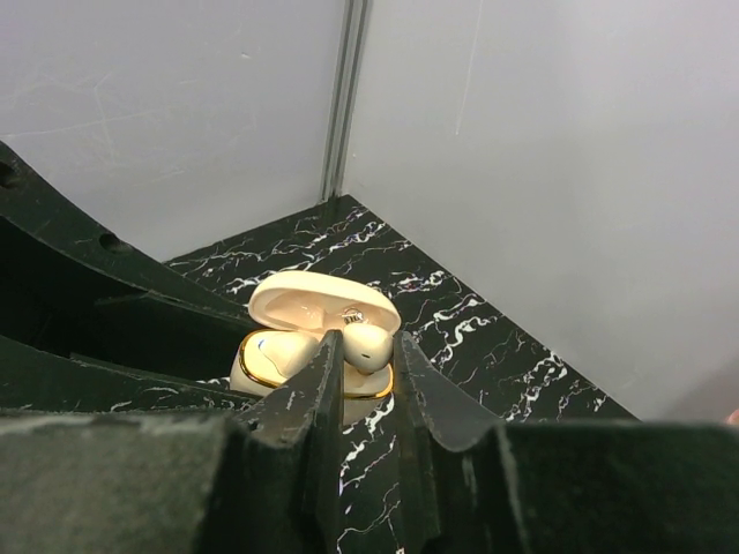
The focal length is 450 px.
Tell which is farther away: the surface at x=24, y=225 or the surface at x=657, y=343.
The surface at x=657, y=343.

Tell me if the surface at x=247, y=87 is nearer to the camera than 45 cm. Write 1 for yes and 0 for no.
0

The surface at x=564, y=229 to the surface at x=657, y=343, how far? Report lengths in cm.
19.4 cm.

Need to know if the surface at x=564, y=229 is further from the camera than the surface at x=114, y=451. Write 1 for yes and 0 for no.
1

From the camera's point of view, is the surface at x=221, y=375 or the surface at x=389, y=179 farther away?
The surface at x=389, y=179.

